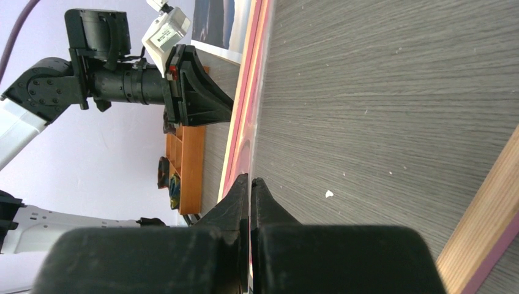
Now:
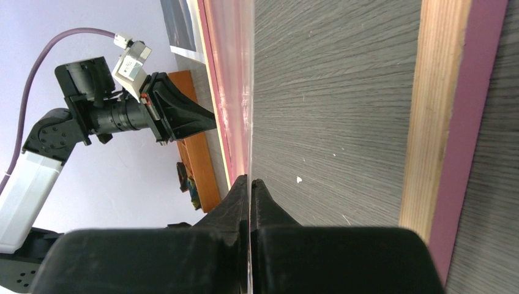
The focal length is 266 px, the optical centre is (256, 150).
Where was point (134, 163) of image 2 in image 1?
[116, 145]
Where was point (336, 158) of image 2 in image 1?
[392, 177]
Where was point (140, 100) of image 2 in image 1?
[165, 75]
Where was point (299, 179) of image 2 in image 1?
[330, 194]
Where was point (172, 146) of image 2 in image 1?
[162, 138]
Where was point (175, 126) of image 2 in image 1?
[190, 112]
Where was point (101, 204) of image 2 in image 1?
[66, 179]
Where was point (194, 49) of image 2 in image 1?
[226, 47]
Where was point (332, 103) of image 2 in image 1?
[405, 120]
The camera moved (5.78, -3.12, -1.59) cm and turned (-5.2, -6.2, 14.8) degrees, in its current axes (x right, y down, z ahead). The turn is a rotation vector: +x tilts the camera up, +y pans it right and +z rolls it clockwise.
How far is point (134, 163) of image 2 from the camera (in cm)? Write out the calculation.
In image 1: (116, 145)
Lens distortion: small
Corrected for the turn = (116, 145) rotated by (5.2, 6.2, -14.8) degrees = (151, 153)
Shift in x = 151 - 134 = 17 px
Pixels from centre = 151 - 256 = -105 px
Depth = (focal length × move right - pixels from centre × move ahead) / shift = (266 × 5.78 - (-105) × (-1.59)) / 17 = (1537.48 - 166.95) / 17 = 1370.53 / 17 = 80.6 cm
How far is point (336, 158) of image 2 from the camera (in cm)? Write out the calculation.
In image 1: (392, 177)
Lens distortion: small
Corrected for the turn = (392, 177) rotated by (5.2, 6.2, -14.8) degrees = (430, 112)
Shift in x = 430 - 336 = 94 px
Pixels from centre = 430 - 256 = 174 px
Depth = (focal length × move right - pixels from centre × move ahead) / shift = (266 × 5.78 - 174 × (-1.59)) / 94 = (1537.48 - (-276.66)) / 94 = 1814.14 / 94 = 19.3 cm
